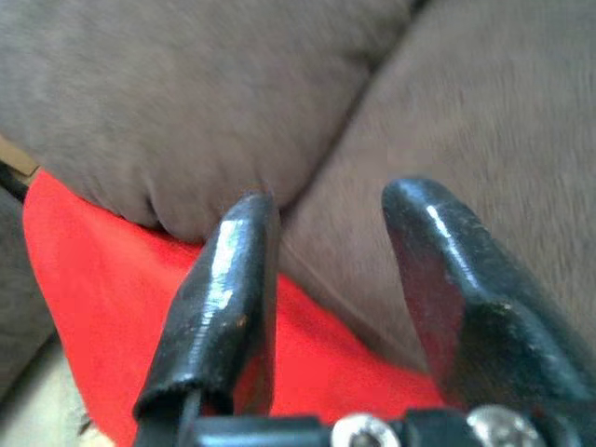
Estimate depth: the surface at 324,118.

Approximately 8.4 inches

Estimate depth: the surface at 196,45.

Approximately 7.6 inches

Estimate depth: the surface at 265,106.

Approximately 7.8 inches

